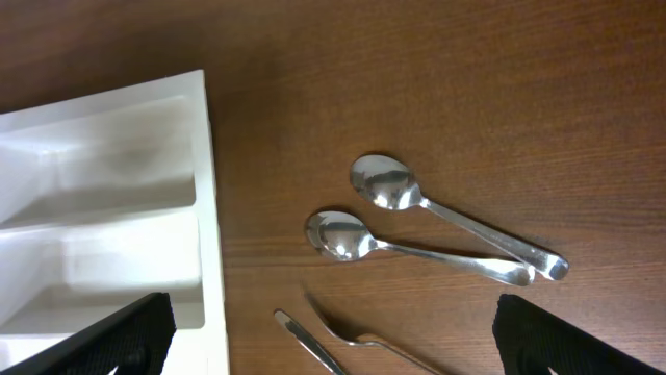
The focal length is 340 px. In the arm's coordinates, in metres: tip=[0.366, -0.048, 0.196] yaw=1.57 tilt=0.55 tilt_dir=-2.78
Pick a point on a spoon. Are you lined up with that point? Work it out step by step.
Spoon: pixel (382, 178)
Spot straight below the gripper: (380, 246)
Error right in the picture: about 0.002 m
Error up in the picture: about 0.059 m
Picture right, in the arm's axes = (cos(yaw), sin(yaw)) = (cos(1.57), sin(1.57)) = (0.001, 1.000)
Picture up, in the arm's axes = (-sin(yaw), cos(yaw)) = (-1.000, 0.001)
Move = error right * picture right + error up * picture up = 0.002 * (0.001, 1.000) + 0.059 * (-1.000, 0.001) = (-0.059, 0.002) m
Target = tip + move = (0.366, -0.048) + (-0.059, 0.002) = (0.307, -0.046) m
Distance to move = sqrt((-0.059)^2 + 0.002^2) = 0.059 m
Lined up (within 0.02 m)? 0.059 >= 0.02, so no
